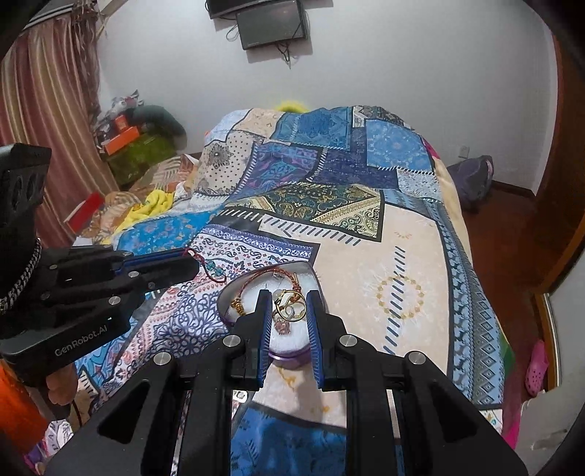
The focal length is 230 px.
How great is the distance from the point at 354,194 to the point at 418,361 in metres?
0.305

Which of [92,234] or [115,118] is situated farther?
[115,118]

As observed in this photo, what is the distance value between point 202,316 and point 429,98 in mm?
1568

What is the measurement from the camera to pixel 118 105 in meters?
1.169

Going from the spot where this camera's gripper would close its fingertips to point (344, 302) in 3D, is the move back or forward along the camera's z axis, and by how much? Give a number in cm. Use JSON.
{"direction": "forward", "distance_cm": 9.1}

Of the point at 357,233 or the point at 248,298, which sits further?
the point at 357,233

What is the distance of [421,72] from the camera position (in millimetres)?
865

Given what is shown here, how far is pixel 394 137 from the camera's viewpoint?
57.0 centimetres

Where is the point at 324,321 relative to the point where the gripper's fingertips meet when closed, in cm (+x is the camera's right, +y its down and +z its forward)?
(1.6, -0.3, -3.7)

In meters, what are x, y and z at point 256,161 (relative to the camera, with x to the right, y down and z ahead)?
(-0.080, -0.229, 0.613)

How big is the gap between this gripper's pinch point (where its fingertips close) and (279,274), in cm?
9.8

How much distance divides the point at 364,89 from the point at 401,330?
4.599 feet

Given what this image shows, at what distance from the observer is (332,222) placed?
0.295m

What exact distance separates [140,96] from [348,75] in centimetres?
171.1

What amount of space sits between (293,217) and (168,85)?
1811 mm

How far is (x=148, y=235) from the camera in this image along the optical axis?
0.348 metres

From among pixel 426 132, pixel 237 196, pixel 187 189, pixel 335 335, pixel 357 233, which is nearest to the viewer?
pixel 335 335

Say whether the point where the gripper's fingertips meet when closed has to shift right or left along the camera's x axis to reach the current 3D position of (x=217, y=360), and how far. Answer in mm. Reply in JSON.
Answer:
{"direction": "left", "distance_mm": 24}

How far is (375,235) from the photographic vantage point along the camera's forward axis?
0.281m

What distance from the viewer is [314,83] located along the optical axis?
3.743 feet

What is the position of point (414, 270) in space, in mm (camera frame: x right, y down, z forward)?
(151, 33, 231)

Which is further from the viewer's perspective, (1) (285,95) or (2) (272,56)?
(1) (285,95)

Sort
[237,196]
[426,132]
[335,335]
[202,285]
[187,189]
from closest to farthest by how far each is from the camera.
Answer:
[335,335] → [202,285] → [237,196] → [187,189] → [426,132]

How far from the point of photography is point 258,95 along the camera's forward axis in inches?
50.05

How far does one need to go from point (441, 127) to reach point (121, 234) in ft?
5.579

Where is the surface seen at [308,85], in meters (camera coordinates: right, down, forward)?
(0.145, -0.975, 1.159)

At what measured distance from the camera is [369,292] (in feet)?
0.735
